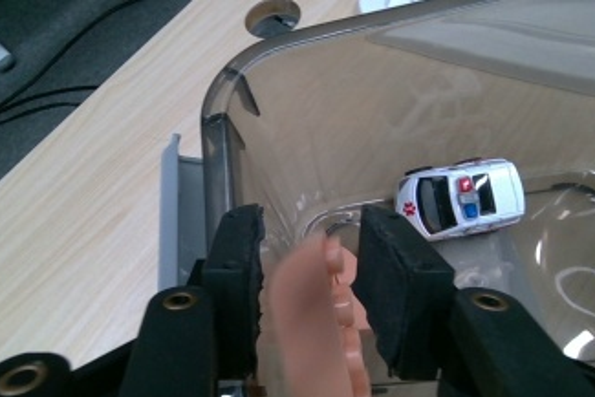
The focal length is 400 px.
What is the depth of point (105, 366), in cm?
6.5
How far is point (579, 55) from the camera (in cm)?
26.7
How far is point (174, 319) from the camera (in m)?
0.065
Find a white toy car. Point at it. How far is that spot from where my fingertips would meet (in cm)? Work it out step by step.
Where the fingertips would meet: at (310, 246), depth ≈ 11.4 cm
White toy car: at (458, 200), depth ≈ 20.6 cm
Ahead = object depth − fingertip depth = 20.6 − 11.4 = 9.2 cm
Right of the fingertips ≈ 8.5 cm
Down from the fingertips ≈ -1.8 cm
Distance = √(ahead² + right² + down²) = √(9.2² + 8.5² + (-1.8)²) = 12.7 cm
